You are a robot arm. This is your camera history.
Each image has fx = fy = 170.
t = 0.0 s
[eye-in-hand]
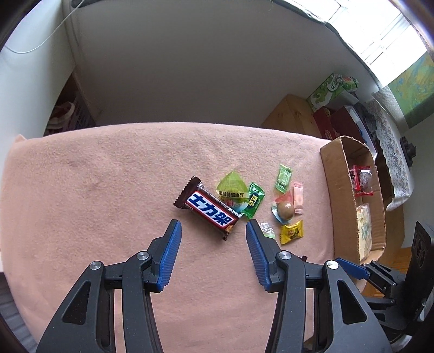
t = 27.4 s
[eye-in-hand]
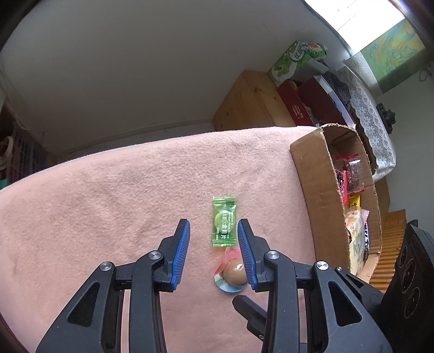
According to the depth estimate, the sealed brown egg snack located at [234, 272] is 13 cm from the camera.
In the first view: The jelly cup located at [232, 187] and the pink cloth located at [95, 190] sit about 17 cm from each other.
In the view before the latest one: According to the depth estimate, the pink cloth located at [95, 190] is 17 cm from the camera.
